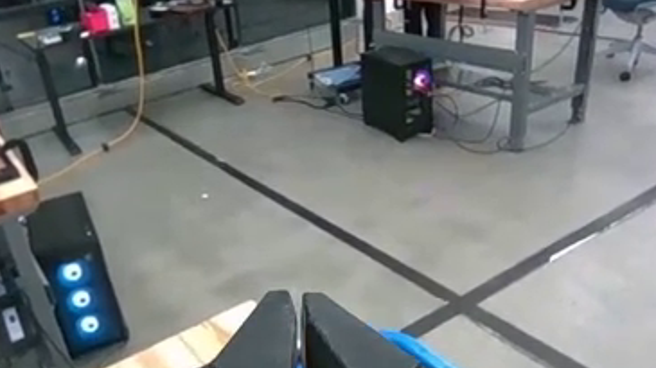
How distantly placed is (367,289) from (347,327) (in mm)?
2433

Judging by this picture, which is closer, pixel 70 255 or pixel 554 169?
pixel 70 255

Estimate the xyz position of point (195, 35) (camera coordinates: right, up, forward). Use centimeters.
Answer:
(-123.5, 137.4, 535.0)

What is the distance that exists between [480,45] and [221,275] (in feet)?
6.464

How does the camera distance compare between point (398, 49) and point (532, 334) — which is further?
point (398, 49)

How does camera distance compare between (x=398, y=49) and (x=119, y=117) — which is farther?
(x=119, y=117)

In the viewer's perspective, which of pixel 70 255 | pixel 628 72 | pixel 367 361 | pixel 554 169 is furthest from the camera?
pixel 628 72

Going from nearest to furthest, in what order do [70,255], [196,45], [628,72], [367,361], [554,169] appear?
[367,361]
[70,255]
[554,169]
[628,72]
[196,45]

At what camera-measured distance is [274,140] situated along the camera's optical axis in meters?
4.053

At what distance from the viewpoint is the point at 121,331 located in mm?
2170

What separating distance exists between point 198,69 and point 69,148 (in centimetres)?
163.1

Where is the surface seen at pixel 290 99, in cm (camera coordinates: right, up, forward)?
(-32.4, 68.7, 482.4)

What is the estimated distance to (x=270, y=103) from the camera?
15.706ft

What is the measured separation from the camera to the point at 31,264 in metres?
1.565

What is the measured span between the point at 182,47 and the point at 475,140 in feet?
9.783

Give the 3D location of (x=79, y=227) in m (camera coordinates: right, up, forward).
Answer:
(-0.920, -0.158, 2.068)

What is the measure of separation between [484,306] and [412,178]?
1.149 metres

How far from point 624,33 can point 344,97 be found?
87.60 inches

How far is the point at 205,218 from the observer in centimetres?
316.2

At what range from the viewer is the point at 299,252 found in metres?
2.784

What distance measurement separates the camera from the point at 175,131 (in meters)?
4.449

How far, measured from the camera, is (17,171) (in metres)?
1.637

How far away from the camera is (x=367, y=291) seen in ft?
8.092
